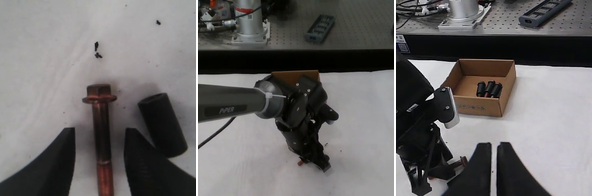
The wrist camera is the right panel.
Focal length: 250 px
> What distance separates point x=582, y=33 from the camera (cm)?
Somewhere near 63.9 cm.
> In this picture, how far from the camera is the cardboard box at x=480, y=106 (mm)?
Estimated at 530 mm.
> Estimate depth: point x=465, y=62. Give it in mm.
Roughly 651 mm.
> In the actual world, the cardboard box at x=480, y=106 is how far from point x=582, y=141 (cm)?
Estimated: 20.8 cm.
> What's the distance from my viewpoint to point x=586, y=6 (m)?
That's 0.752 m.
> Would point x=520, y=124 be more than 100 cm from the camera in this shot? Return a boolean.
False
